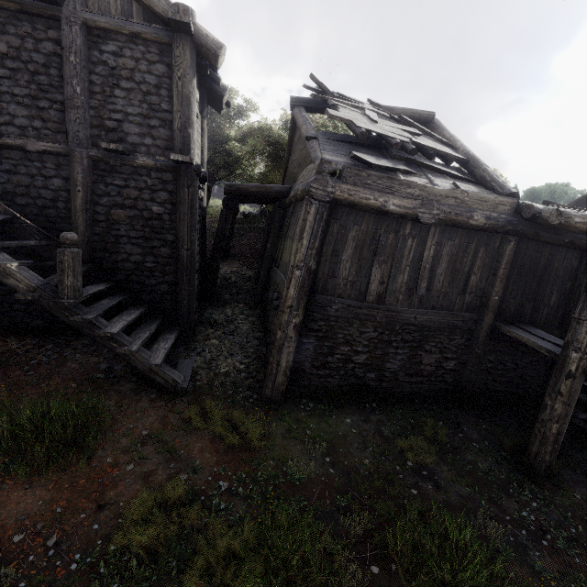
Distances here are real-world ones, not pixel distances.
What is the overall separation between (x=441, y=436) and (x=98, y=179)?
10.2 meters

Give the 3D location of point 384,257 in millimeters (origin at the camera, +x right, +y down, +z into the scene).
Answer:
(2113, -839, 6797)

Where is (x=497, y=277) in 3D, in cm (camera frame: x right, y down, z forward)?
(504, -40, 725)

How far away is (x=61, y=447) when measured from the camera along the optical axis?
4.72m

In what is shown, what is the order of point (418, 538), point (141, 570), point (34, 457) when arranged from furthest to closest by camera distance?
point (34, 457), point (418, 538), point (141, 570)

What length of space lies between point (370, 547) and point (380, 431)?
8.32ft

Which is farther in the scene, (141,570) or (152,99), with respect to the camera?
(152,99)

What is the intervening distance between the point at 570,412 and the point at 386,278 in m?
4.24

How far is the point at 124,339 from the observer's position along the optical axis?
636cm

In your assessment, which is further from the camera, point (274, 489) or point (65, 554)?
point (274, 489)

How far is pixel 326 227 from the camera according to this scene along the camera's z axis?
21.3 feet

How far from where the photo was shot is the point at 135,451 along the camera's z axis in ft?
16.6

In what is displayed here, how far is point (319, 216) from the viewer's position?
613 cm

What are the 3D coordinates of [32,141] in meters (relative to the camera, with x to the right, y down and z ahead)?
(-6.16, -3.58, 6.93)

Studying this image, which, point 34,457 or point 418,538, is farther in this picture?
point 34,457

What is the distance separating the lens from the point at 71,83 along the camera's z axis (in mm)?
6758

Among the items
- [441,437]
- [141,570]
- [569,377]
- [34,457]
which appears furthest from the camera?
[441,437]

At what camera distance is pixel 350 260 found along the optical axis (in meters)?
6.70

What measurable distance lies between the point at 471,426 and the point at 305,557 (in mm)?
5316

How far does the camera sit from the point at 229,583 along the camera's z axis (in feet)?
11.2

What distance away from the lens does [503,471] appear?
580 centimetres

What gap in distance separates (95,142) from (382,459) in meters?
9.66

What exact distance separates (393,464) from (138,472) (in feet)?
14.8
